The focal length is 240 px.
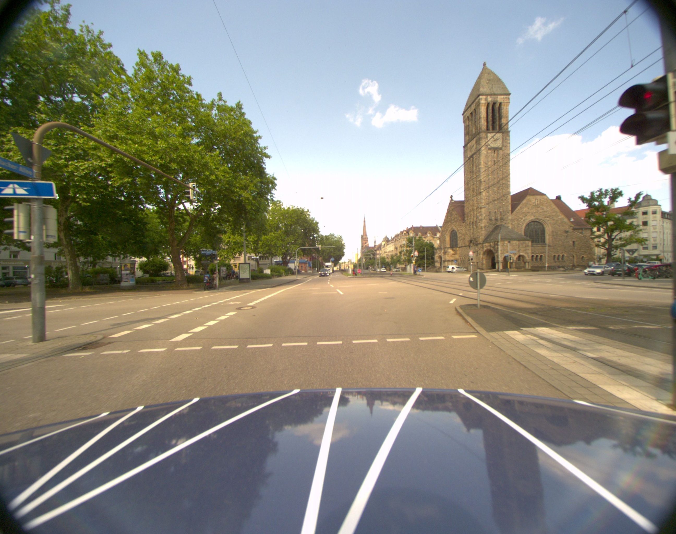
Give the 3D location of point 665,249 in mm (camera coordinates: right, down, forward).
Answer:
(105560, -6346, 76782)

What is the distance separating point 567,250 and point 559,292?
6142cm

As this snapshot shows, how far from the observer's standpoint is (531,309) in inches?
330

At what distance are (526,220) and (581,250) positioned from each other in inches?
648

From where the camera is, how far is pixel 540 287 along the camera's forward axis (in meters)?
16.0

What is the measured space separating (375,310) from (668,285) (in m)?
22.3

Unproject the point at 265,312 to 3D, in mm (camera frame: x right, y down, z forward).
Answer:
(-2831, 1633, 9113)

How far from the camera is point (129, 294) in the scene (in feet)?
61.7

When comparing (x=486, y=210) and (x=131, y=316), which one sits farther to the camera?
(x=486, y=210)

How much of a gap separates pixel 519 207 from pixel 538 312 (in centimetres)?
6306

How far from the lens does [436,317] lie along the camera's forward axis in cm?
735

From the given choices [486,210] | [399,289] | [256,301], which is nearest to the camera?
[256,301]

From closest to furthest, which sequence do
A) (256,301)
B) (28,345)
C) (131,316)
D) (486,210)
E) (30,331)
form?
(28,345), (30,331), (131,316), (256,301), (486,210)

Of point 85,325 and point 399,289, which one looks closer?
point 85,325

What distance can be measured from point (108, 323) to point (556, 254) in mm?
78039

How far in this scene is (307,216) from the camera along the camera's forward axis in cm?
5959

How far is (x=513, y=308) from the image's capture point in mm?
8533

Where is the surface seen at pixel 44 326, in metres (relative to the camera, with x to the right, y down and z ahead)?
(-9.81, 1.88, 7.91)

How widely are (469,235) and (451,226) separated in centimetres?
998

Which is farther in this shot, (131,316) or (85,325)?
(131,316)

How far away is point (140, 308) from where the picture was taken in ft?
36.7

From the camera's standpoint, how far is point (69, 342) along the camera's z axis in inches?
238

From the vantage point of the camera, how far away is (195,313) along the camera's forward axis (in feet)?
30.6
